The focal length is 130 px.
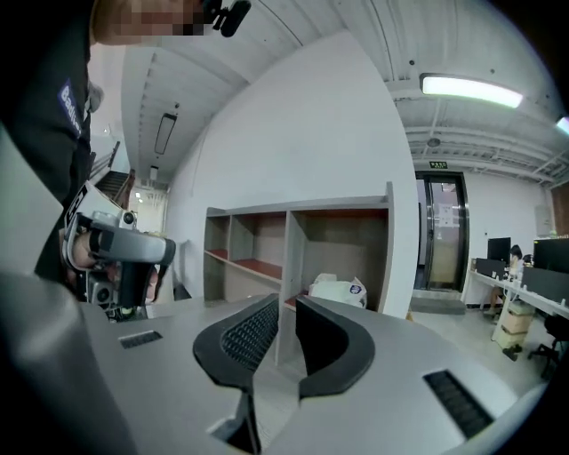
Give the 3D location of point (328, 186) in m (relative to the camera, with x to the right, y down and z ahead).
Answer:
(0.148, -0.139, 0.436)

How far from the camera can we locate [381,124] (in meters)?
0.34

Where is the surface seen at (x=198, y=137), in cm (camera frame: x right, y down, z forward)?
(-141.1, -146.6, 172.9)

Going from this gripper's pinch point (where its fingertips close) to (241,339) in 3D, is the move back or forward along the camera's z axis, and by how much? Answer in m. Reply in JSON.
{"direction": "back", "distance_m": 0.046}

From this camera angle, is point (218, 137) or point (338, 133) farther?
point (218, 137)

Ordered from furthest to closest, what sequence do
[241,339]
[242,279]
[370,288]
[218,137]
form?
[218,137] → [242,279] → [370,288] → [241,339]

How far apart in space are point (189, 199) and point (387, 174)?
1.81m

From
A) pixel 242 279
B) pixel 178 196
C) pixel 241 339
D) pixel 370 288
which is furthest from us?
pixel 178 196

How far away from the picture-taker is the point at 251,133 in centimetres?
77.1

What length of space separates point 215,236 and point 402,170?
2.985 feet

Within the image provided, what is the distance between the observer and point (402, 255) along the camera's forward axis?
0.947ft

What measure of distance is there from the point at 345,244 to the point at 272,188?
39.0cm

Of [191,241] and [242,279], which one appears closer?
[242,279]

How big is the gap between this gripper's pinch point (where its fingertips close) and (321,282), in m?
0.25

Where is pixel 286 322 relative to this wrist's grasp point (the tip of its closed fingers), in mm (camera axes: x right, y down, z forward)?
(12, 246, 263)

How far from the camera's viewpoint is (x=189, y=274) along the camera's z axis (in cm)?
118.6

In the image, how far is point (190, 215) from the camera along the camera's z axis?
1299mm

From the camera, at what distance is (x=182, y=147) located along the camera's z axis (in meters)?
2.01

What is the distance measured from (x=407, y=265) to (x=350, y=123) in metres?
0.51

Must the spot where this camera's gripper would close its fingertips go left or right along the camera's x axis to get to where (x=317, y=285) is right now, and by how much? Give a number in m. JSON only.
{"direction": "right", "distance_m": 0.089}

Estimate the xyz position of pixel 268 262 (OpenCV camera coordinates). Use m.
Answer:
(-0.069, 0.154, 0.563)

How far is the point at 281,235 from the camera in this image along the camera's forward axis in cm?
53.7

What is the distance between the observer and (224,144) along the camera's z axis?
1.00 meters

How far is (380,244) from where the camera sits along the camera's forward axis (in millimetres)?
324

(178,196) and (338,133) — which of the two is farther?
(178,196)

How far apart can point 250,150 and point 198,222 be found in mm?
814

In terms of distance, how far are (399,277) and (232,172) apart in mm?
995
